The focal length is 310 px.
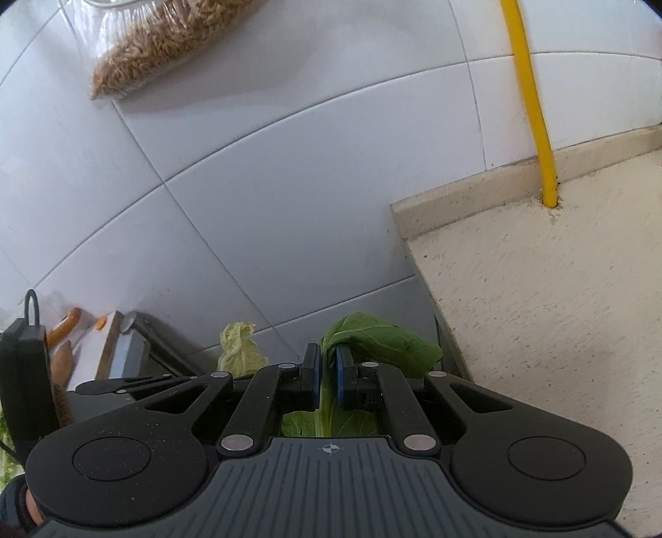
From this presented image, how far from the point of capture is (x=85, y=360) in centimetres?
32.1

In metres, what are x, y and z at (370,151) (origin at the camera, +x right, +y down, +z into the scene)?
(0.038, -0.126, 0.283)

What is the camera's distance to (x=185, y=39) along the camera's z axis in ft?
0.51

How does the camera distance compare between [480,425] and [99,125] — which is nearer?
[480,425]

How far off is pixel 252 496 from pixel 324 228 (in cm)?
31.0

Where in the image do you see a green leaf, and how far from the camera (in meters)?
[384,342], 0.151 meters

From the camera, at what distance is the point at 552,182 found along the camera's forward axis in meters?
0.27

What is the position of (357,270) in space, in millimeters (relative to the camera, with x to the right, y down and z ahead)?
(33, -13, 383)

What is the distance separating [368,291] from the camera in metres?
0.41

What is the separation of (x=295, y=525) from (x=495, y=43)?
1.185 feet

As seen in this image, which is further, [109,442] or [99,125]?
[99,125]

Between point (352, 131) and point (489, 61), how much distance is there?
0.539ft

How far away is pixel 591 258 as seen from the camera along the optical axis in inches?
8.83

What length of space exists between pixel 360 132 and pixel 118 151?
0.24 meters

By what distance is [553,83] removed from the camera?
0.757 ft

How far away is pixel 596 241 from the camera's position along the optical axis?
232 millimetres

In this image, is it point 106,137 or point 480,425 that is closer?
point 480,425

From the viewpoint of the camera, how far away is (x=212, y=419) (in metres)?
0.07
